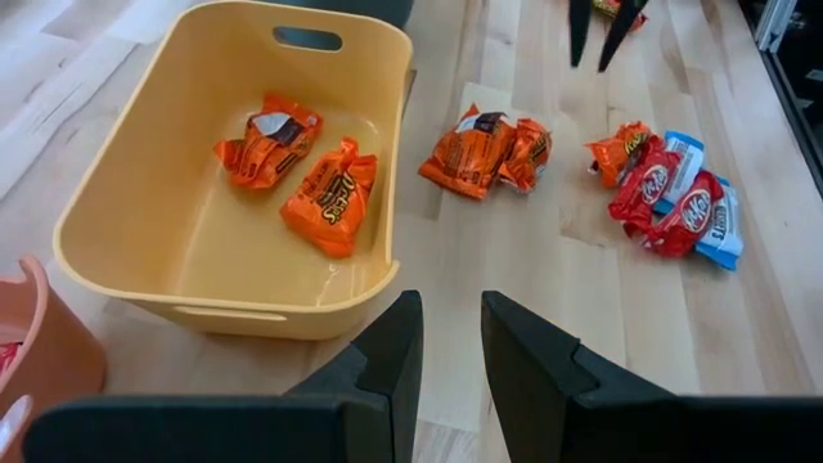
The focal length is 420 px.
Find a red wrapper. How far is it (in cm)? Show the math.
Pixel: (673, 237)
Endpoints: (676, 207), (704, 231)
Size in the image = sqrt((704 - 676)**2 + (231 - 207)**2) = 37 px
Physical size ~ 2.6 cm
Depth = focal length * physical size / size in the image = 420 * 2.6 / 37 = 29.5 cm
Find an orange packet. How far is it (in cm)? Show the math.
Pixel: (324, 210)
Endpoints: (309, 240), (373, 156)
Size in the image = sqrt((373 - 309)**2 + (240 - 156)**2) = 106 px
Physical size ~ 6.8 cm
Depth = focal length * physical size / size in the image = 420 * 6.8 / 106 = 26.9 cm
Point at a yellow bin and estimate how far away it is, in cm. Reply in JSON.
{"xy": [175, 242], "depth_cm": 24.8}
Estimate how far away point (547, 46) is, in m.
0.42
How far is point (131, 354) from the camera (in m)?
0.22
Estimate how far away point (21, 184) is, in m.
0.27
